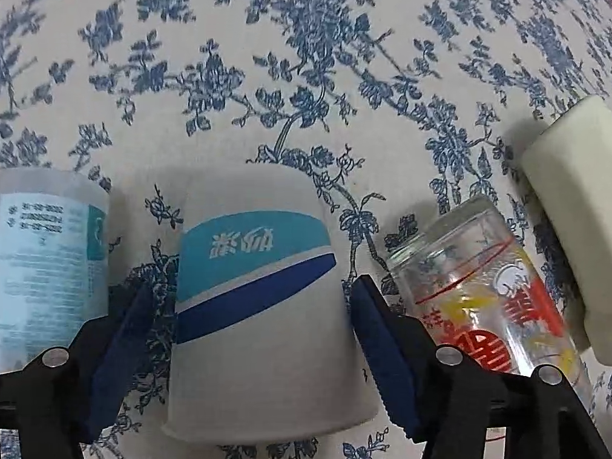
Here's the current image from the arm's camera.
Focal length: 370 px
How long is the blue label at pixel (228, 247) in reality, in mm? approximately 42 mm
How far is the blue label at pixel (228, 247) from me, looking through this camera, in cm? approximately 10.3 cm
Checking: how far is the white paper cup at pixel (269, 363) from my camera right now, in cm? approximately 8.6 cm
